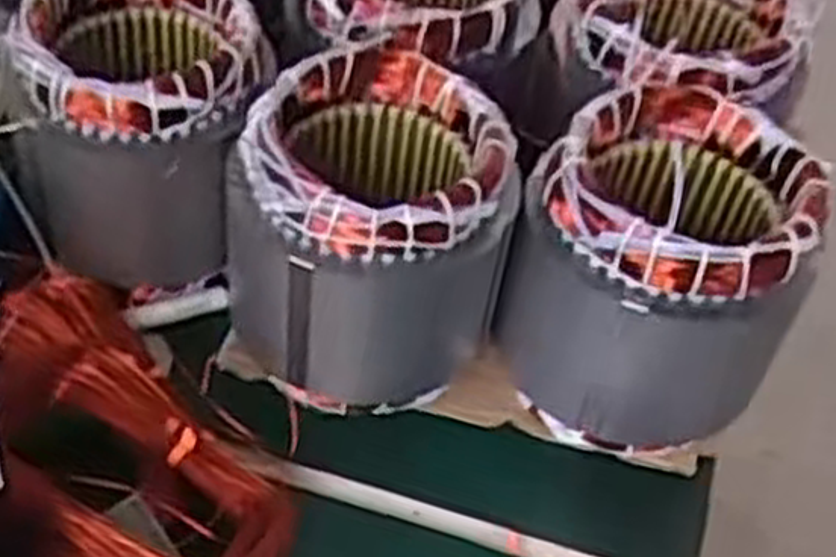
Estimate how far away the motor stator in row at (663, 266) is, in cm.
68.6
